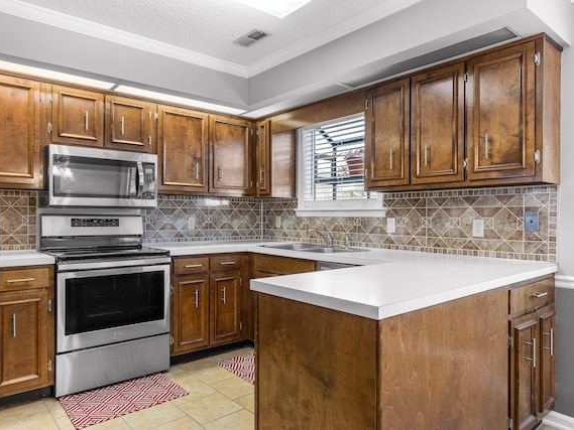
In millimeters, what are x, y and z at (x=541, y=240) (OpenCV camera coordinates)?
(1511, 150, 2464)

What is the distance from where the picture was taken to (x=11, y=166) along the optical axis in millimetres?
2721

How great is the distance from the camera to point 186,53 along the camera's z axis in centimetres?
336

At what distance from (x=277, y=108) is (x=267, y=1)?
129 centimetres

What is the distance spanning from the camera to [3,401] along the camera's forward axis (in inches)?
98.7

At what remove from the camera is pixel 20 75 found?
2.76 meters

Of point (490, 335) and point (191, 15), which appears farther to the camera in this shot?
point (191, 15)

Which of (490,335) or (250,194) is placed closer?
(490,335)

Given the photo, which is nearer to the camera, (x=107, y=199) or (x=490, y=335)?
(x=490, y=335)

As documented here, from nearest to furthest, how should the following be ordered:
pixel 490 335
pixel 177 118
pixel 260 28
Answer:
1. pixel 490 335
2. pixel 260 28
3. pixel 177 118

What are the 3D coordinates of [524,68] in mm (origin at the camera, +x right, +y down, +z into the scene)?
(1286, -794, 2248)

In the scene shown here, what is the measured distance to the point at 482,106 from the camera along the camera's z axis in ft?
7.87

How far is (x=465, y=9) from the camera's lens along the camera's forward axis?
2.21m

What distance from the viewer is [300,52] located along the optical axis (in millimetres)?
3268

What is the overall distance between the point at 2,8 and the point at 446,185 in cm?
299

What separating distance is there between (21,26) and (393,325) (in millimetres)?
2892

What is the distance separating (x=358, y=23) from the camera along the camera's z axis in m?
2.78

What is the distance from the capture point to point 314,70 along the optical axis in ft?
10.4

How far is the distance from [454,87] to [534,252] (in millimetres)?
1108

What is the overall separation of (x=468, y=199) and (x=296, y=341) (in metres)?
1.87

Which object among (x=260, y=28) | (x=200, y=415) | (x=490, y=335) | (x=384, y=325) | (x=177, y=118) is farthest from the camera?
(x=177, y=118)

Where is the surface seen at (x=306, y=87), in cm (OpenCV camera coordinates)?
(15, -101, 324)

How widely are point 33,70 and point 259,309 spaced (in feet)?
7.83
